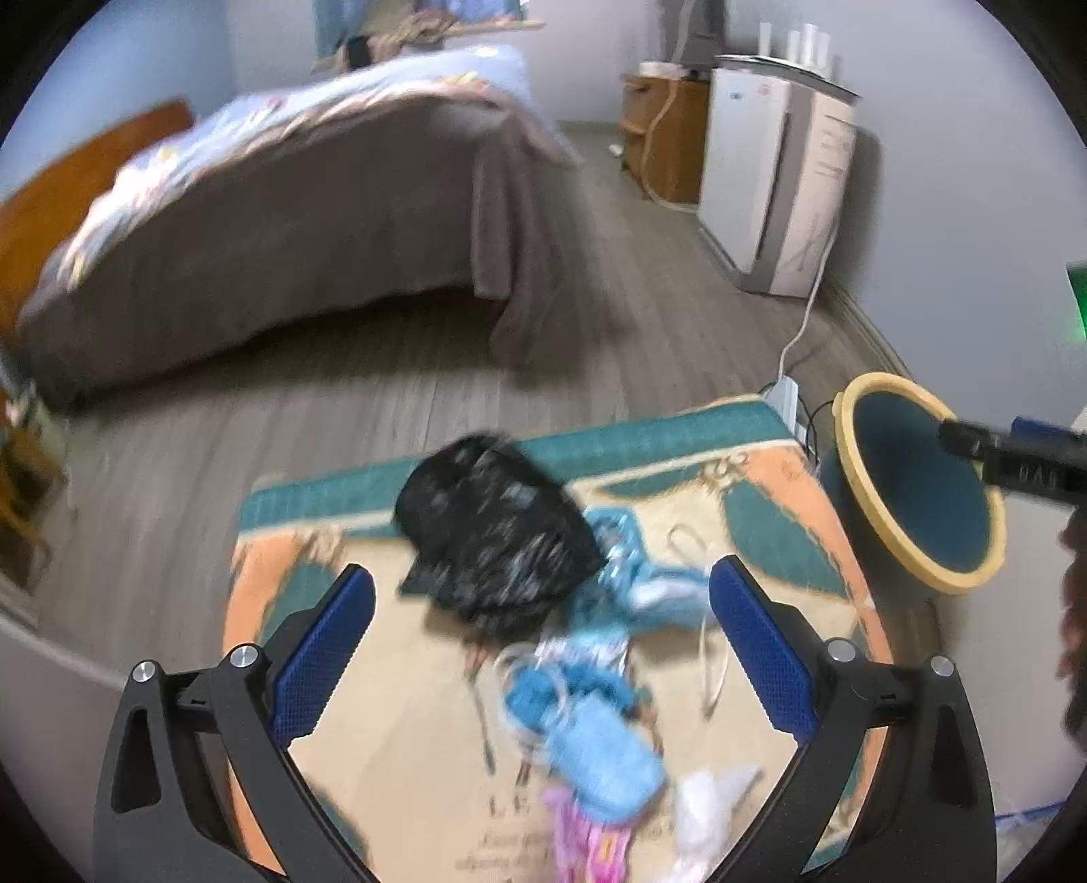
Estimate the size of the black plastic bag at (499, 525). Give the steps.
Real span ≈ 10.8 cm
Edge pixels: (430, 595), (549, 476)
Span in pixels = √((549 - 430)² + (595 - 476)²) = 168 px
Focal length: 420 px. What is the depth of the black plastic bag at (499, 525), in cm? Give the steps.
Distance from the camera = focal length × real span / span in pixels = 420 × 10.8 / 168 = 27.0 cm
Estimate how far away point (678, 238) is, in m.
1.110
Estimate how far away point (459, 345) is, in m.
0.802
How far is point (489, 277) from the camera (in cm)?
61.3
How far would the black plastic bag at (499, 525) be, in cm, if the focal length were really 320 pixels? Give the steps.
Distance from the camera = focal length × real span / span in pixels = 320 × 10.8 / 168 = 20.6 cm
